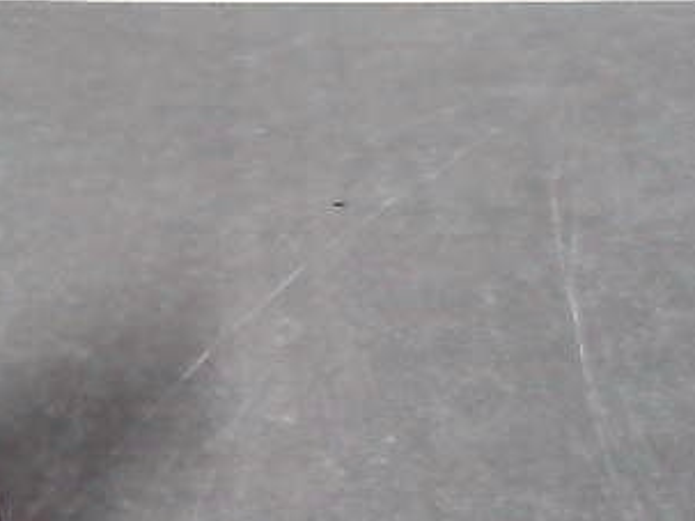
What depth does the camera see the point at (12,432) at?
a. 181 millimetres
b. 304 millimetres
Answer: b
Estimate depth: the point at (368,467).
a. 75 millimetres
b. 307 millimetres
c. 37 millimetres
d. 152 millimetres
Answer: b
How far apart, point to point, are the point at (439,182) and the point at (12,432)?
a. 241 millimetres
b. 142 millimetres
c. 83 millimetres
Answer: a
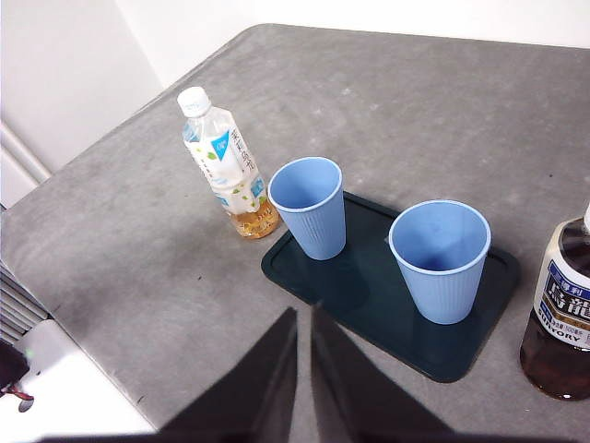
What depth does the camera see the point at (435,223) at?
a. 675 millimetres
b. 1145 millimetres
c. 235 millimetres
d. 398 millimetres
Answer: d
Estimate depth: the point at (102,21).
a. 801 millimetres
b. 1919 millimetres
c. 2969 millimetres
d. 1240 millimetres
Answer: d
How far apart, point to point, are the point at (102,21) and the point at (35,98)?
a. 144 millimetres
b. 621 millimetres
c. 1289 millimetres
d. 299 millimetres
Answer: d
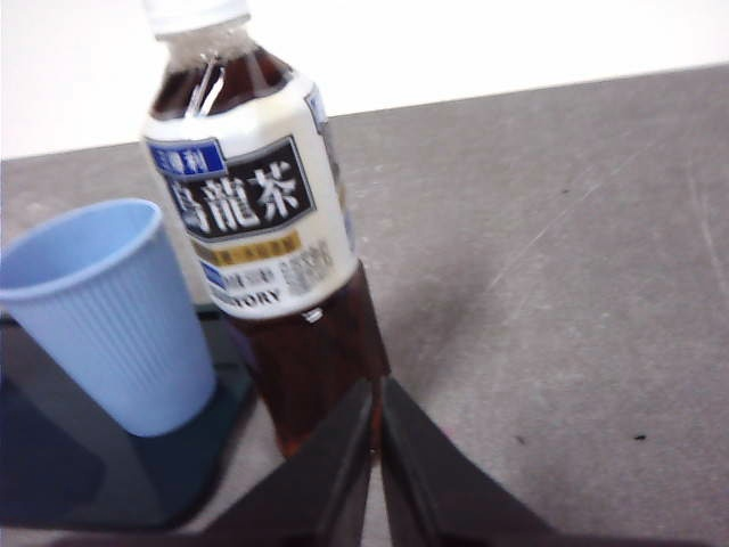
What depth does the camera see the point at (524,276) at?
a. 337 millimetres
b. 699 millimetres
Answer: a
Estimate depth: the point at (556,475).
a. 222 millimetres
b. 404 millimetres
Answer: a
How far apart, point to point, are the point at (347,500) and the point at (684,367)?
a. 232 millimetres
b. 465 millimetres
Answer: a
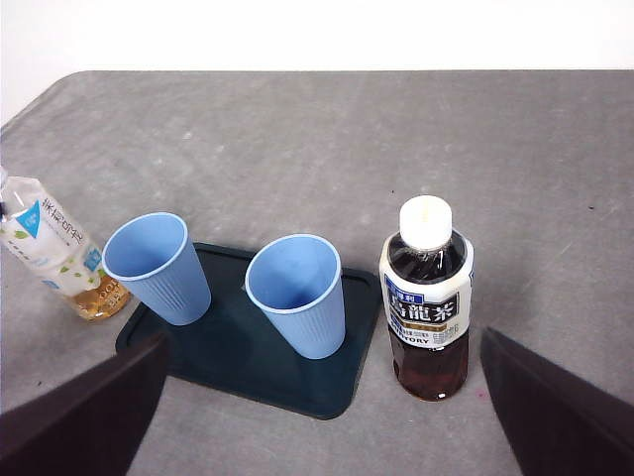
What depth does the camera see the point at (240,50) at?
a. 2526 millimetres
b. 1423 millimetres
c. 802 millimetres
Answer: c
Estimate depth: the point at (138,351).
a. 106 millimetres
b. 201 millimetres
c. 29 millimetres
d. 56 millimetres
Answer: a
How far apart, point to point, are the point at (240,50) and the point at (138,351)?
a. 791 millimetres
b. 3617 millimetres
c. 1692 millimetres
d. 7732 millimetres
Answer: a
